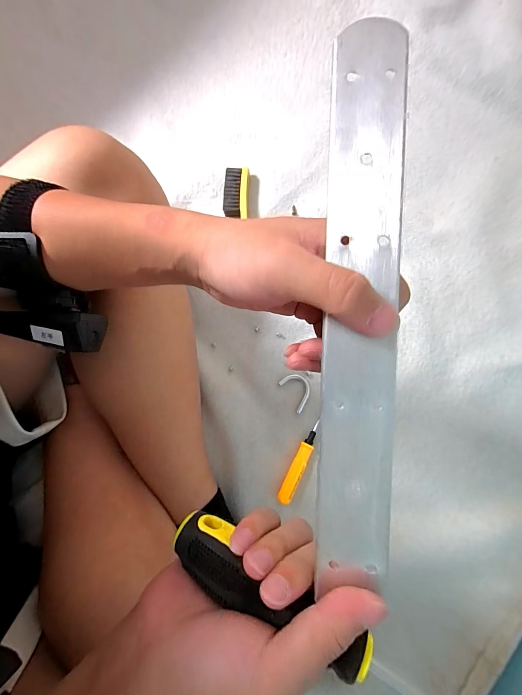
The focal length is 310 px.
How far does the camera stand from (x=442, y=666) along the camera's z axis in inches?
11.76

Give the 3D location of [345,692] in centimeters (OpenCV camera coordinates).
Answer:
(8.2, 33.7, 30.2)

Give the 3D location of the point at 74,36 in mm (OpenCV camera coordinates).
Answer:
(-247, -414, 412)

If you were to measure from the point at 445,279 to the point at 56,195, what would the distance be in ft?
1.39

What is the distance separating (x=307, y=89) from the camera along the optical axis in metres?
0.45

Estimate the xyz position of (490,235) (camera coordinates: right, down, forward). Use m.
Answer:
(0.306, -0.150, 0.413)

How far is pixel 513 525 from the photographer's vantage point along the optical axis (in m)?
0.32

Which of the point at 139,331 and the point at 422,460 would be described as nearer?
the point at 139,331

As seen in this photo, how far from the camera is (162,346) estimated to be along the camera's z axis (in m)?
0.29

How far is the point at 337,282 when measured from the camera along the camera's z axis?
125mm

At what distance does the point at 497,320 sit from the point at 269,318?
285mm

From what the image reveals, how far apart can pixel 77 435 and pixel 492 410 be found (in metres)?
0.45

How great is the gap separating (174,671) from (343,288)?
0.17 meters

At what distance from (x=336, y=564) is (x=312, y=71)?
601mm

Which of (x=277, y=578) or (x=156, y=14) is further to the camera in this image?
(x=156, y=14)

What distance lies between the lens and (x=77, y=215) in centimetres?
18.5

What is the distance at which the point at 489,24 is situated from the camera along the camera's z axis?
0.45 meters

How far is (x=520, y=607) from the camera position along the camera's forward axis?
299 mm

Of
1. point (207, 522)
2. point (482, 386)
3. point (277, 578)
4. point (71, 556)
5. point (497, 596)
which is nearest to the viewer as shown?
point (277, 578)

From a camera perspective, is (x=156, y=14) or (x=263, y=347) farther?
(x=156, y=14)

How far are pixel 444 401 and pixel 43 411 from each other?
1.451 ft

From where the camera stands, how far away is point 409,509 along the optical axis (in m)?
0.34

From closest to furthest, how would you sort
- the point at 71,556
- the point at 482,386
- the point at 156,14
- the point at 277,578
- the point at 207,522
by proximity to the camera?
the point at 277,578 → the point at 207,522 → the point at 71,556 → the point at 482,386 → the point at 156,14
